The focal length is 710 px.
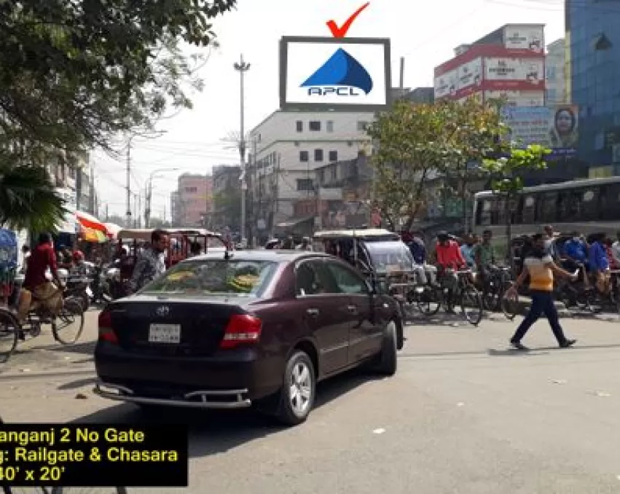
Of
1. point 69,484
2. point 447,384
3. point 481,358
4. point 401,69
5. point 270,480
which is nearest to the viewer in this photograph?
point 69,484

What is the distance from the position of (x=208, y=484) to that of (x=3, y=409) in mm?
3223

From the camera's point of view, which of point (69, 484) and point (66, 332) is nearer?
point (69, 484)

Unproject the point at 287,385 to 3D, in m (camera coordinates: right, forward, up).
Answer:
(-0.19, 6.09, -1.18)

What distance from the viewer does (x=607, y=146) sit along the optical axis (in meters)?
52.7

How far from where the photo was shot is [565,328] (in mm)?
13539

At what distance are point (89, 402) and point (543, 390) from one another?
15.5 feet

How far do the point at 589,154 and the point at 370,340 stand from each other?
52321 mm

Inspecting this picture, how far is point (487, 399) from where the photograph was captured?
7.20 meters

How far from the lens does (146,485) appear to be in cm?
264

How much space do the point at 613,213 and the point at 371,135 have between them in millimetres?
7495

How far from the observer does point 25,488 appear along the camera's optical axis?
285 centimetres

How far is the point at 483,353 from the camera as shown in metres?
10.3

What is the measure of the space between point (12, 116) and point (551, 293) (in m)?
9.90

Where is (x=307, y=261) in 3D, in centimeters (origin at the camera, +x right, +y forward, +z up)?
(-2, 713, -15)

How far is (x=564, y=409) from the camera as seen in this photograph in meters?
6.75

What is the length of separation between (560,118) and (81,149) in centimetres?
4257

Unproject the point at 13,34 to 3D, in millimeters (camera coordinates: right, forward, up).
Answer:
(-3461, 8336, 2479)

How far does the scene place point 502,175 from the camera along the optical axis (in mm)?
18656

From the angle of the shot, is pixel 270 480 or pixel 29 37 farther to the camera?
pixel 29 37

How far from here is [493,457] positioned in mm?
5223

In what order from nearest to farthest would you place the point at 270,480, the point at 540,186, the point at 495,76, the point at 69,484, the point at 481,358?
the point at 69,484 → the point at 270,480 → the point at 481,358 → the point at 540,186 → the point at 495,76

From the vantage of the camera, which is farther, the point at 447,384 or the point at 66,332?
the point at 66,332
